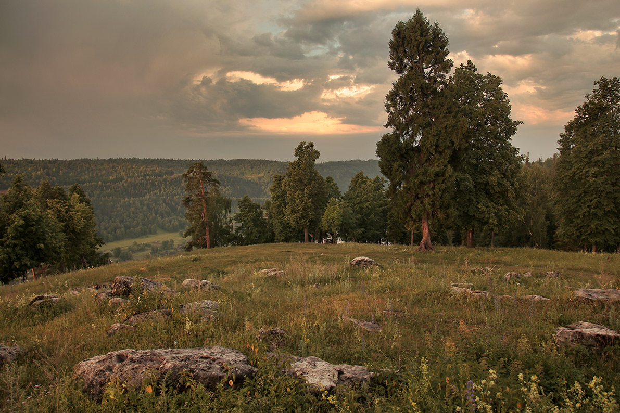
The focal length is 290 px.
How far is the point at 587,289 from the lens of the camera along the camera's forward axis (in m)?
7.95

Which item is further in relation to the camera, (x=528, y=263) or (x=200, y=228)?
(x=200, y=228)

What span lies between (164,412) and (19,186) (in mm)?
37910

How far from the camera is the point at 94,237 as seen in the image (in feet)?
129

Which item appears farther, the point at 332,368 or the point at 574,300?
the point at 574,300

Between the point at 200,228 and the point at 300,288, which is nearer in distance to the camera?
the point at 300,288

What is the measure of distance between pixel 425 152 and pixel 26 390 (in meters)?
22.6

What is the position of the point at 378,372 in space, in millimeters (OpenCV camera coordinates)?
(977, 2382, 4160)

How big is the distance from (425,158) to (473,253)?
24.9ft

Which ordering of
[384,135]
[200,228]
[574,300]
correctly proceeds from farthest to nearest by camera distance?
[200,228] > [384,135] > [574,300]

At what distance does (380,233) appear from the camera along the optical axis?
55.2 metres

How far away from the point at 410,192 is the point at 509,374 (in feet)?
63.9

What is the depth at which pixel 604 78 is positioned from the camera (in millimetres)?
24094

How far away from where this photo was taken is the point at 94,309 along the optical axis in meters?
7.87

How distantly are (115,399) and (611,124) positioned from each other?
34.9m

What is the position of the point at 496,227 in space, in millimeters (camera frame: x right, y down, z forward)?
(14053, 1551, 21906)

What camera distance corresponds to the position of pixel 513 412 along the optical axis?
318 centimetres

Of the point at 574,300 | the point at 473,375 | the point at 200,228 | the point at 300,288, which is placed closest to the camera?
the point at 473,375

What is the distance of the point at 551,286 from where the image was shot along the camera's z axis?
9.55 metres

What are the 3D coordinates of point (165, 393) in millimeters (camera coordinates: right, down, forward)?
(-1800, 2336, 3627)

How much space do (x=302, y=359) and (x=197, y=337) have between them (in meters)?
2.50

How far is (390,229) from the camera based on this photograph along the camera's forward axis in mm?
48406

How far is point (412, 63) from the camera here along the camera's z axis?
22062 millimetres
